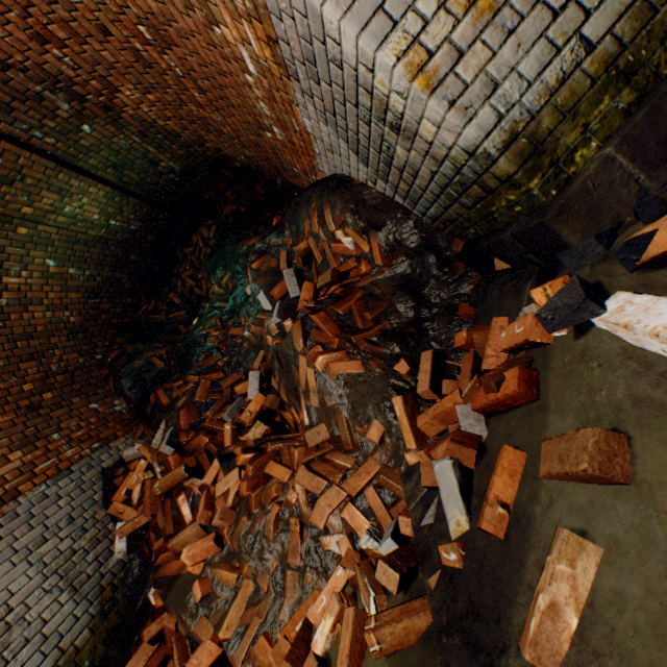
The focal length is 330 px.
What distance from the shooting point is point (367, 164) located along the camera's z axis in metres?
2.46

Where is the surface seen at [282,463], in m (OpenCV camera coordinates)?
(-0.40, 1.03, 2.64)

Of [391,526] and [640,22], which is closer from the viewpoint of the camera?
[640,22]

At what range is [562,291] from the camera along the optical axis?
1.09 meters

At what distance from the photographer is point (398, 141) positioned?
1812mm

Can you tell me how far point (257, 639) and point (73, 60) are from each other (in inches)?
189

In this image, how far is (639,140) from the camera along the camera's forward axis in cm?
121

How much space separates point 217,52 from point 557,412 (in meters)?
3.19

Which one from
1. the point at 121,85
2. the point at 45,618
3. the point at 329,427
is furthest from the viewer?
the point at 121,85

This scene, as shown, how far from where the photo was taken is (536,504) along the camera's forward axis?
1084 mm

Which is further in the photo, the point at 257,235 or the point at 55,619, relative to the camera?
the point at 257,235

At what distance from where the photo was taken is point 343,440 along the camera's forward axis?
8.03ft

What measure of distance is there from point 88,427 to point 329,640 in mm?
4420

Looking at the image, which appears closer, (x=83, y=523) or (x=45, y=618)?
(x=45, y=618)

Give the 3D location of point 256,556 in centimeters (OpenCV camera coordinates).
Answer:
(-52, 151, 226)

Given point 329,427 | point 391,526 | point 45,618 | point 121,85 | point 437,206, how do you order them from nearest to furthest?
point 391,526
point 437,206
point 329,427
point 45,618
point 121,85

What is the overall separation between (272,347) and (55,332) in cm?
363

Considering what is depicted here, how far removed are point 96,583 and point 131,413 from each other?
2538mm

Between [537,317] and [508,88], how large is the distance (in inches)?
36.8

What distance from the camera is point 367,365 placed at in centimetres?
239

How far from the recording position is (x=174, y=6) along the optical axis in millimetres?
2195

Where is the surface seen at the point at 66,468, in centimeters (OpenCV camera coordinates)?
(-317, 160, 396)

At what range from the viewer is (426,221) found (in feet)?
8.51
